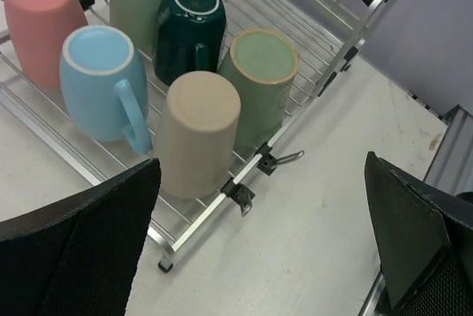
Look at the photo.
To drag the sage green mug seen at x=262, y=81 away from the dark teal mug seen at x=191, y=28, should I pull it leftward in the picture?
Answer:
No.
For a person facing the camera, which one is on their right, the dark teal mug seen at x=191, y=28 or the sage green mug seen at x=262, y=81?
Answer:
The dark teal mug.
